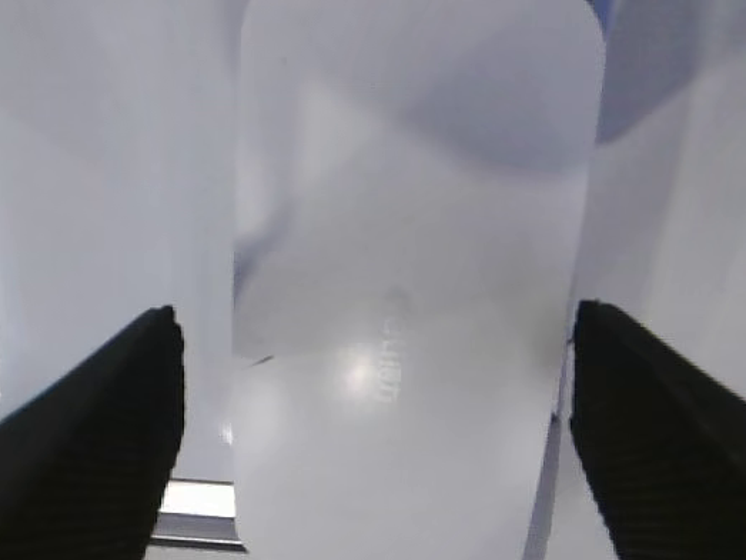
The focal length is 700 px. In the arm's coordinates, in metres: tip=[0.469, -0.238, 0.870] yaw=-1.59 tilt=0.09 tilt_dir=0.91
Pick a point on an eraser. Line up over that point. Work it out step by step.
Eraser: pixel (415, 172)
Going straight down, the gripper lands at: (376, 323)
Error right in the picture ≈ 0.006 m
Error up in the picture ≈ 0.028 m
Picture right, in the arm's axes = (cos(yaw), sin(yaw)) = (cos(-1.59), sin(-1.59)) = (-0.019, -1.000)
Picture up, in the arm's axes = (-sin(yaw), cos(yaw)) = (1.000, -0.019)
Move = error right × picture right + error up × picture up = 0.006 × (-0.019, -1.000) + 0.028 × (1.000, -0.019) = (0.028, -0.007) m
Target = tip + move = (0.469, -0.238) + (0.028, -0.007) = (0.497, -0.245) m
Length of the move = √(0.028² + (-0.007)²) = 0.029 m
Lined up before moving (within 0.02 m)? 0.029 ≥ 0.02, so no
